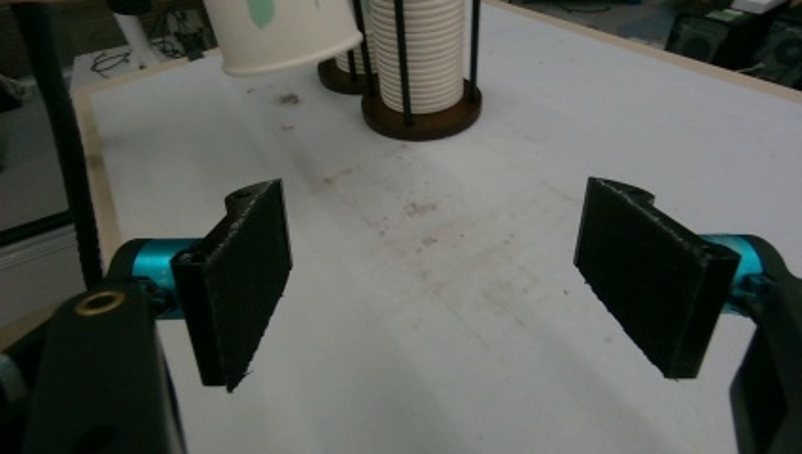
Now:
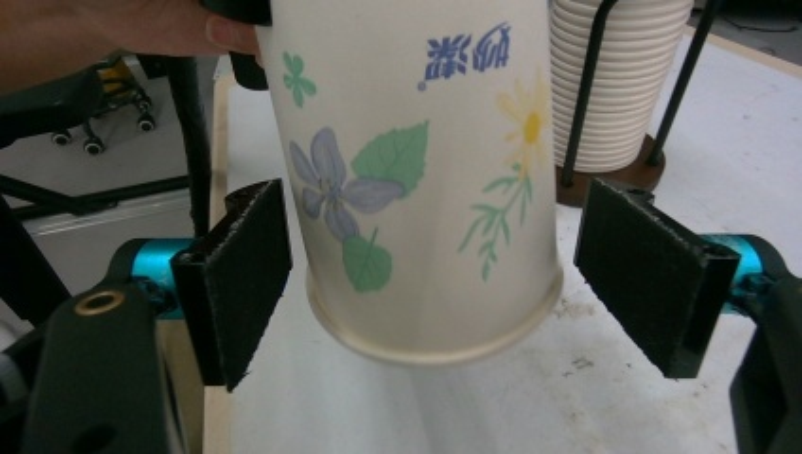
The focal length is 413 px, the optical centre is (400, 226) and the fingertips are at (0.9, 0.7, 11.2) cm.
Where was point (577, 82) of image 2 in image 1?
[394, 39]
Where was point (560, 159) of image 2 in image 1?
[401, 106]
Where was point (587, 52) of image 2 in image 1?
[395, 13]
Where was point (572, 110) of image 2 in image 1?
[396, 63]
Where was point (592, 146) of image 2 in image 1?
[421, 90]
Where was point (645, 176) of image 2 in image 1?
[467, 109]
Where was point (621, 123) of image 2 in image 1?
[439, 68]
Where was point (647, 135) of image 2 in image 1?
[464, 78]
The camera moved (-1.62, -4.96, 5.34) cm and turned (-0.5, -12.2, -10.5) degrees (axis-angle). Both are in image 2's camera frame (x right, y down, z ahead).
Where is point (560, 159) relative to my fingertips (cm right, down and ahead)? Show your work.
Same point in image 1: (401, 106)
Lens distortion: small
Corrected for the turn = (401, 106) rotated by (0.5, 12.2, 10.5) degrees = (513, 109)
Disparity in y = 109 - 159 = -50 px
Pixels from centre = 109 - 226 = -117 px
Depth = (focal length · move down - pixels from centre · move ahead) / disparity = (413 · (-4.96) - (-117) · 5.34) / (-50) = (-2048.48 - (-624.78)) / (-50) = -1423.7 / (-50) = 28.5 cm
Right of the camera = (x - centre x) · depth / focal length = (560 - 400) · 28.5 / 413 = 11.0 cm
Down from the camera = (y - centre y) · depth / focal length = (159 - 226) · 28.5 / 413 = -4.6 cm
From the fingertips = (right, down, depth) - fingertips = (11.0, -4.6, 28.5) - (0.9, 0.7, 11.2) = (10.1, -5.3, 17.3) cm
If I closed now, would that point be between the fingertips? no
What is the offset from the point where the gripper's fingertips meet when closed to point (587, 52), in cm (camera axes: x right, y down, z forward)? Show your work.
Same point in image 1: (395, 13)
Lens distortion: small
Corrected for the turn = (395, 13) rotated by (0.5, 12.2, 10.5) degrees = (525, 13)
Disparity in x = 525 - 587 = -62 px
Pixels from centre = 525 - 400 = 125 px
Depth = (focal length · move right - pixels from centre · move ahead) / disparity = (413 · (-1.62) - 125 · 5.34) / (-62) = (-669.06 - 667.5) / (-62) = -1336.56 / (-62) = 21.6 cm
Right of the camera ≈ 9.9 cm
Down from the camera ≈ -9.2 cm
From the fingertips = (right, down, depth) - fingertips = (9.9, -9.2, 21.6) - (0.9, 0.7, 11.2) = (9.0, -9.9, 10.4) cm
If I closed now, would that point be between the fingertips? no
